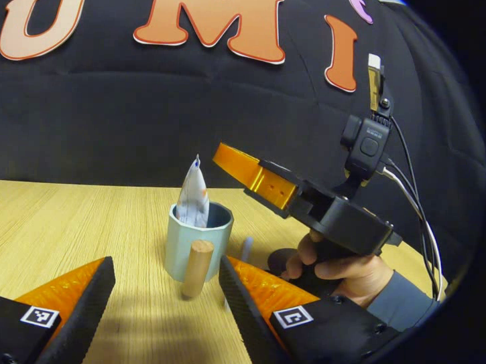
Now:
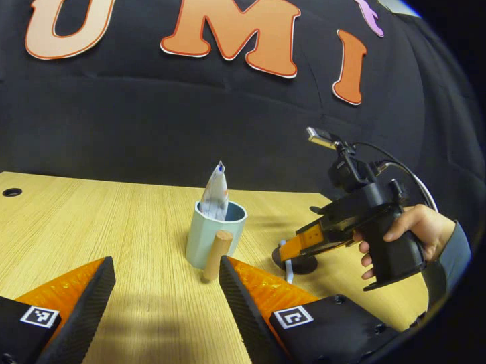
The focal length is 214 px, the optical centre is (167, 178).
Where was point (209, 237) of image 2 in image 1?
[186, 248]
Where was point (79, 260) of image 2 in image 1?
[46, 272]
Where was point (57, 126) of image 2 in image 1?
[32, 128]
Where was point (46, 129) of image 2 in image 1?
[21, 132]
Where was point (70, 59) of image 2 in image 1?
[41, 57]
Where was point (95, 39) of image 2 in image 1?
[66, 35]
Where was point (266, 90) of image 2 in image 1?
[252, 78]
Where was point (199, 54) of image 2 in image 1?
[176, 42]
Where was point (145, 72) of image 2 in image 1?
[119, 65]
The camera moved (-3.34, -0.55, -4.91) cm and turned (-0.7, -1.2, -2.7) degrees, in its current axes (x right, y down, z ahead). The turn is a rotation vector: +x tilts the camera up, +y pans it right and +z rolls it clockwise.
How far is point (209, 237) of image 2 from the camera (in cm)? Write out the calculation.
Same point in image 1: (186, 248)
Lens distortion: too large to triangulate
Depth by eye ≈ 27.8 cm
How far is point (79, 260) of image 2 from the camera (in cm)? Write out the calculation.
Same point in image 1: (46, 272)
Lens distortion: too large to triangulate
Depth by eye ≈ 28.9 cm
